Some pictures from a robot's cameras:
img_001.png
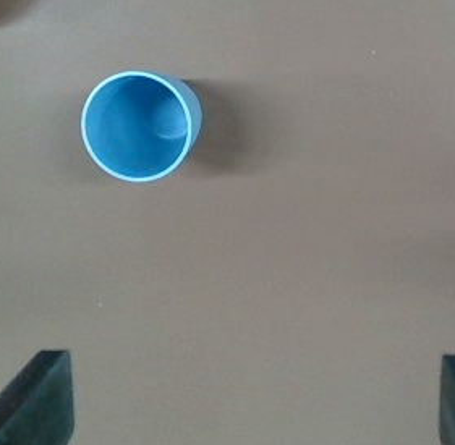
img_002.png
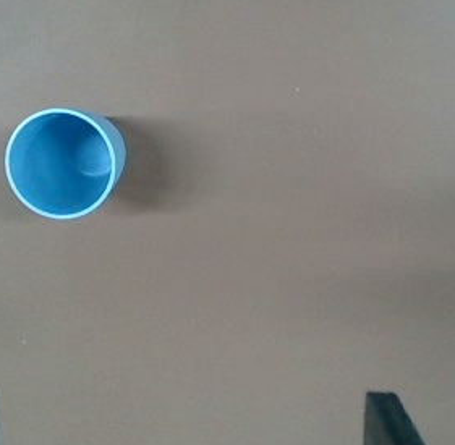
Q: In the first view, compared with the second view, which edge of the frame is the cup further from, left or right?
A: Left
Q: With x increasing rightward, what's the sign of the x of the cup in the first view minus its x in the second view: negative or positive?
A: Positive
